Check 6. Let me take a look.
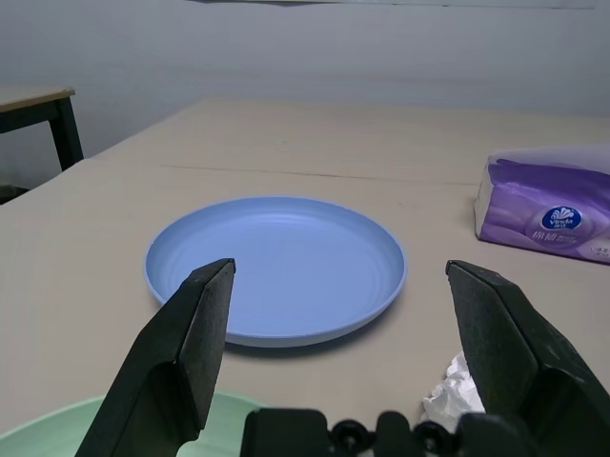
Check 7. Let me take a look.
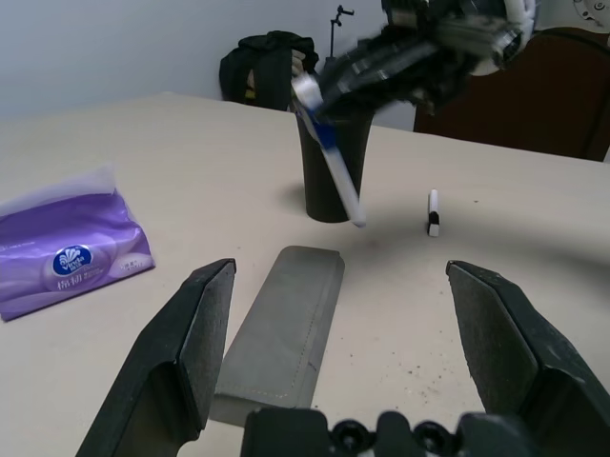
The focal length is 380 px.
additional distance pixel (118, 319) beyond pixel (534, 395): 0.212 m
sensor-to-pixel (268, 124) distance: 0.791 m
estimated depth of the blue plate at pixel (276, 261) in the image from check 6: 0.296 m
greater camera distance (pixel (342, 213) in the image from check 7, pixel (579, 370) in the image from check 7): pixel (342, 213) in the image from check 7
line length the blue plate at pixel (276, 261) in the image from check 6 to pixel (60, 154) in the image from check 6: 1.069 m
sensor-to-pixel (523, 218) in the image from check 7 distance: 0.415 m
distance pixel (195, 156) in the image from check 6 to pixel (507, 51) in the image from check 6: 1.077 m
